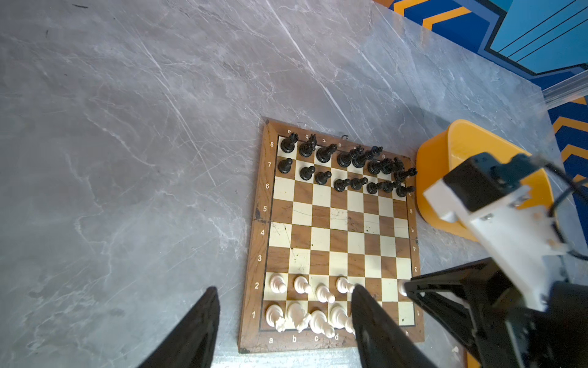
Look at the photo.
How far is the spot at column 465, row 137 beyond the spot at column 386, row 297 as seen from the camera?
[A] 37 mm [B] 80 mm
B
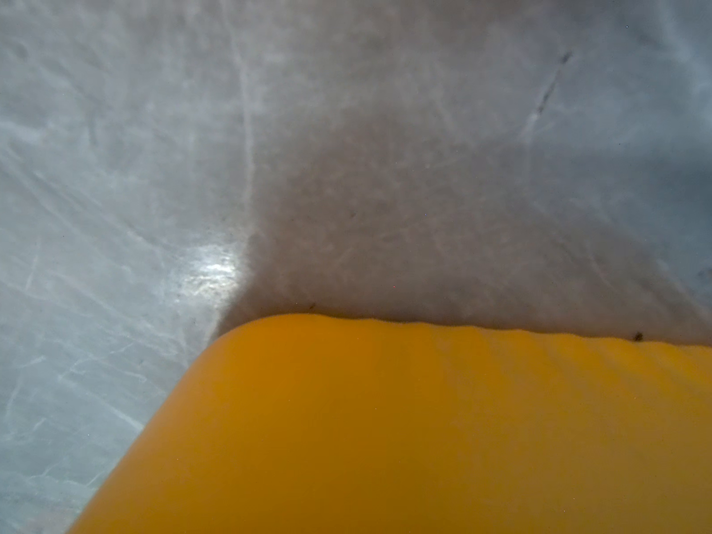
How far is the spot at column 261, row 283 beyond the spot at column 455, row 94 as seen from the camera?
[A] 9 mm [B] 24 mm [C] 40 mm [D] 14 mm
B
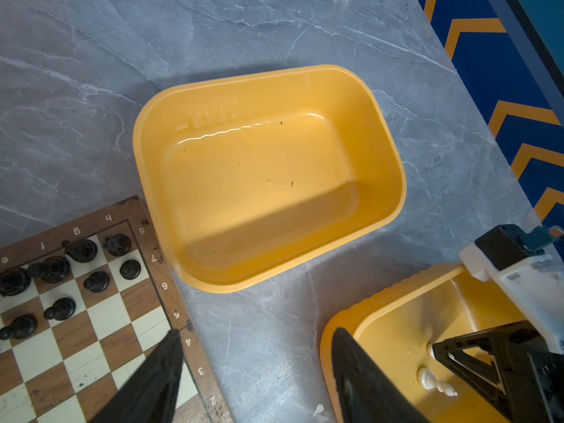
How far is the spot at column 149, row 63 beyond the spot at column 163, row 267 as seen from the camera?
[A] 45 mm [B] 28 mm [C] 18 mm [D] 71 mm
A
